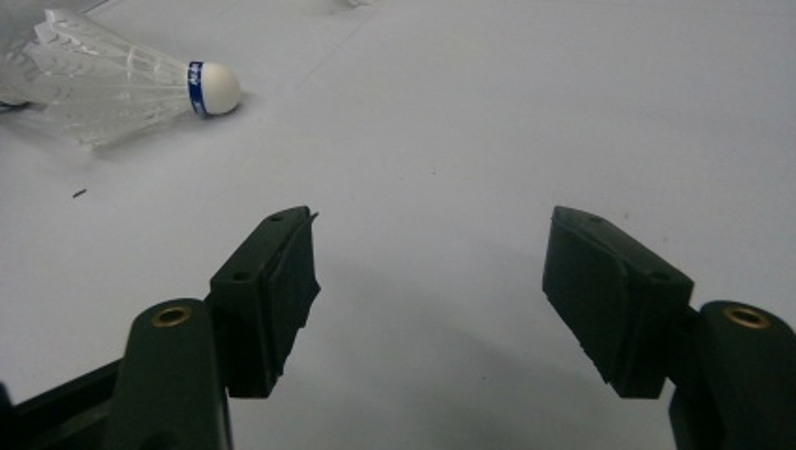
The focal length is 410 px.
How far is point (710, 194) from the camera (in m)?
0.150
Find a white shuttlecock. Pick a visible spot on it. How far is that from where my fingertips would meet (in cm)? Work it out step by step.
Where the fingertips would meet: at (429, 256), depth ≈ 11.2 cm
White shuttlecock: at (115, 89), depth ≈ 18.5 cm
Ahead = object depth - fingertip depth = 18.5 - 11.2 = 7.3 cm
Right of the fingertips ≈ -13.8 cm
Down from the fingertips ≈ -7.1 cm
Distance = √(ahead² + right² + down²) = √(7.3² + (-13.8)² + (-7.1)²) = 17.2 cm
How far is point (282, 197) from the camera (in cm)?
17.1
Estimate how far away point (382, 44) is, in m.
0.247
